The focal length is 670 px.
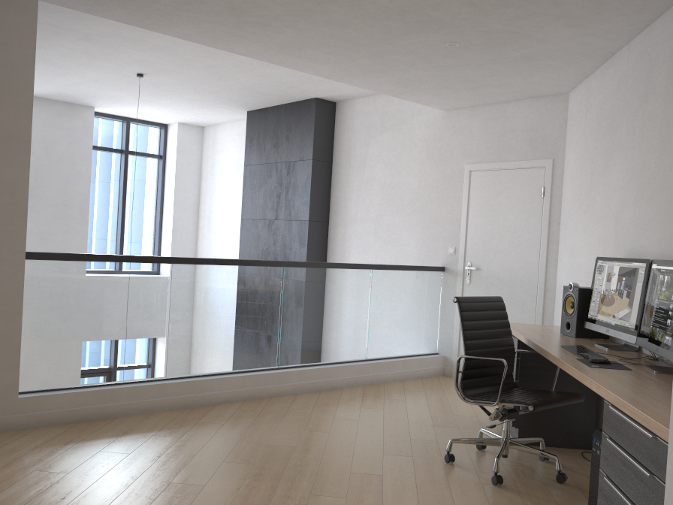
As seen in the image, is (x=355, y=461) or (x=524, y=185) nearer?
(x=355, y=461)

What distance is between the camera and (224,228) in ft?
33.0

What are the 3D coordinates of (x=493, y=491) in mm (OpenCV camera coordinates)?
(839, 1272, 3540)

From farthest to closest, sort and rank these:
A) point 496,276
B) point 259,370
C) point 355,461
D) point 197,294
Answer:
point 496,276 > point 259,370 > point 197,294 > point 355,461

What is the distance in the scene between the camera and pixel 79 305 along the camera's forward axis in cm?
442

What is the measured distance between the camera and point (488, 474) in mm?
3802

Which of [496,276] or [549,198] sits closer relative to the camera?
[549,198]

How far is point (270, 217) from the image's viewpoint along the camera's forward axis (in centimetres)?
860

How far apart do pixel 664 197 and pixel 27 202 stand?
12.2 ft

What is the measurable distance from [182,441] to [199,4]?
8.87 ft

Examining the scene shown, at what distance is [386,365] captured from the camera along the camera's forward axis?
6210 millimetres

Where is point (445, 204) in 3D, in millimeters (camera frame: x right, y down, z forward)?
(1119, -488, 6822)

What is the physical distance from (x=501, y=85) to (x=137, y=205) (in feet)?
21.8

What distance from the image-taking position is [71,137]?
9.32 m

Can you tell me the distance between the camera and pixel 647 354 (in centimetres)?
375

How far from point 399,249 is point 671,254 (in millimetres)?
3925

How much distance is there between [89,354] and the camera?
4.48 metres

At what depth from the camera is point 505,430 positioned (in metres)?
3.93

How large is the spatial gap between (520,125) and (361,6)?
268cm

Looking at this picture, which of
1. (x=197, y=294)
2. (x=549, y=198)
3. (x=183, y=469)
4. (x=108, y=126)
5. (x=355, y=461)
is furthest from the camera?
(x=108, y=126)

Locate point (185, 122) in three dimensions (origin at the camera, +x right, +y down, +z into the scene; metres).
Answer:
(-2.33, -2.01, 10.30)

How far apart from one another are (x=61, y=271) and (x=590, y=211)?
377 cm

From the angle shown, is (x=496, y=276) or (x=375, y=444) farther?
(x=496, y=276)
